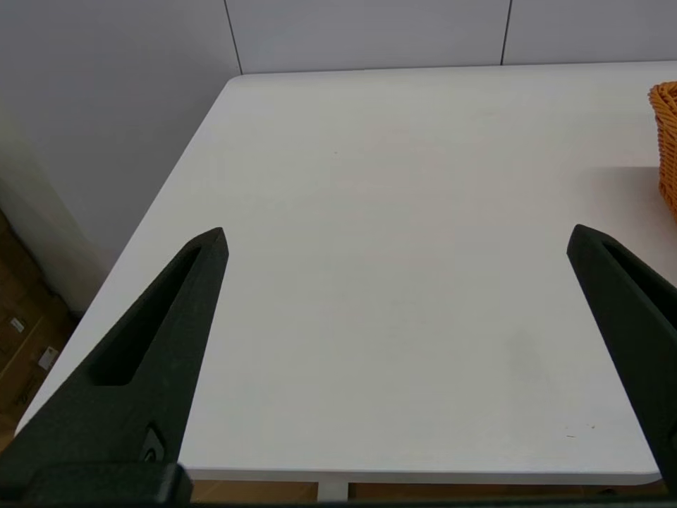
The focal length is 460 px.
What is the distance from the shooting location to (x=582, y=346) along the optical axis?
0.312 metres

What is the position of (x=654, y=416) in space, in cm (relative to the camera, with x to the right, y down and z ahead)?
(6.1, 3.1, 8.2)

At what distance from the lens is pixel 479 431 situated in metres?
0.274

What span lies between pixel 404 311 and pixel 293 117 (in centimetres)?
35.4

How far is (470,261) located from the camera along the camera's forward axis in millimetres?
384

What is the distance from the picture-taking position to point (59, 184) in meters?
0.914

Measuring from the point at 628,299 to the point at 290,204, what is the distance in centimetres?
39.1

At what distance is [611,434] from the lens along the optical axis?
26.5cm

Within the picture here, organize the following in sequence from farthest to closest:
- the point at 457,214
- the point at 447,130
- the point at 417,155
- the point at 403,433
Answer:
the point at 447,130
the point at 417,155
the point at 457,214
the point at 403,433

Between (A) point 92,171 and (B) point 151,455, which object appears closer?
(B) point 151,455

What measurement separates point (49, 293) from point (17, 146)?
0.420 metres

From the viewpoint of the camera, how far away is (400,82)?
2.167 ft

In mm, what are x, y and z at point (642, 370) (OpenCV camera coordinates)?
(61, 23, 86)

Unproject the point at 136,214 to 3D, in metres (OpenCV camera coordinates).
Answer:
(-0.407, -0.079, 0.953)

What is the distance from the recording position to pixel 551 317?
1.093 ft

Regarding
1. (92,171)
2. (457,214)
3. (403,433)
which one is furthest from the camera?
(92,171)

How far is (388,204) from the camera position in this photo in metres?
0.450

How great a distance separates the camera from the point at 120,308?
0.376 m

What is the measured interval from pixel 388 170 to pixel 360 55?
0.294m

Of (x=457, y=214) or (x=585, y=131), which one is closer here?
(x=457, y=214)

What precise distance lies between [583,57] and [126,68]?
713mm

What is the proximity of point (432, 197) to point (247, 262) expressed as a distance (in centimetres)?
19.3

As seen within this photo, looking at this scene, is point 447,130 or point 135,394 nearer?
point 135,394
